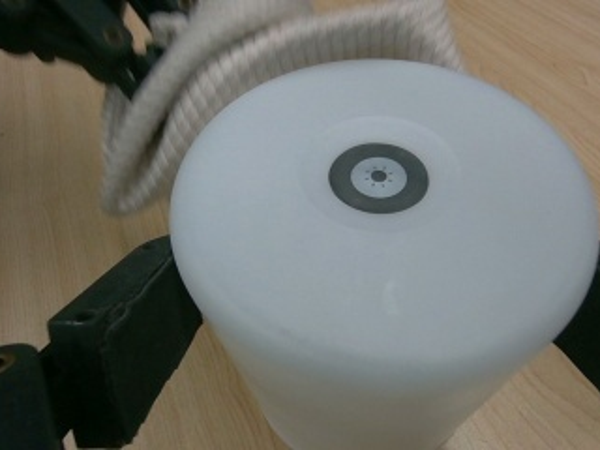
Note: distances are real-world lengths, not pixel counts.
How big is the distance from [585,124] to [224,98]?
248 mm

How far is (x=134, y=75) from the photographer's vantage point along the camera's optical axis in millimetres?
123

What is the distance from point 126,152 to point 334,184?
79 millimetres

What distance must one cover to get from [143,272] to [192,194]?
17 mm

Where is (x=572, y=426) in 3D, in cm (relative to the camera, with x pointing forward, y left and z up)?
(15.0, -10.7, -7.9)

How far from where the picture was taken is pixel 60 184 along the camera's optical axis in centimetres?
26.2

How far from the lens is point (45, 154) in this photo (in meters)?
0.280

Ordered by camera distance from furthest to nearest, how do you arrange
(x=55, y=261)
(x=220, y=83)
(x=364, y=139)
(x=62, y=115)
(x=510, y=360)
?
(x=62, y=115)
(x=55, y=261)
(x=220, y=83)
(x=364, y=139)
(x=510, y=360)

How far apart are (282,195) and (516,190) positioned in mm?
39

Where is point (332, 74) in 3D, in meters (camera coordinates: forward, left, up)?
(0.087, -0.007, 0.032)

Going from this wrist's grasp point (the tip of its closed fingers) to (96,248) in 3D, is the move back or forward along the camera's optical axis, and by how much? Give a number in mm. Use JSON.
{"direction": "forward", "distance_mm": 118}

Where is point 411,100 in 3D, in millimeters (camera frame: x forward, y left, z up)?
(81, -23, 25)

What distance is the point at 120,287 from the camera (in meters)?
0.070

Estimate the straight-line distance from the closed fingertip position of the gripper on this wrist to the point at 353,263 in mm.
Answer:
53

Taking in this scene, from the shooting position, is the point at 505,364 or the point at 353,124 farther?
the point at 353,124

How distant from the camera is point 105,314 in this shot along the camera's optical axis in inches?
2.53

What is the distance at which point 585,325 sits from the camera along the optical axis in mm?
75

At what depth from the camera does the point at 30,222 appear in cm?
24.5

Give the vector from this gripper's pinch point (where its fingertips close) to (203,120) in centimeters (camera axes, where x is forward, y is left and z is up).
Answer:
(0.8, 4.6, 3.8)

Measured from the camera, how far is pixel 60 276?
0.722 feet

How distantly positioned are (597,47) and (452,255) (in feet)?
1.146

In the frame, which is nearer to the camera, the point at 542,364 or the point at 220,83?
the point at 220,83

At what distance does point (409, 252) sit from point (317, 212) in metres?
0.016

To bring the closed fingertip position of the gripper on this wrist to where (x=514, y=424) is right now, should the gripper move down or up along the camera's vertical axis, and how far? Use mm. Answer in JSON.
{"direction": "down", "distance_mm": 71}

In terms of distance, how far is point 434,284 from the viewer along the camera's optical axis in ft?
0.186

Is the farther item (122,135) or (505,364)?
(122,135)

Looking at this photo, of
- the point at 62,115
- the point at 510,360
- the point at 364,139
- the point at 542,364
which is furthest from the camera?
the point at 62,115
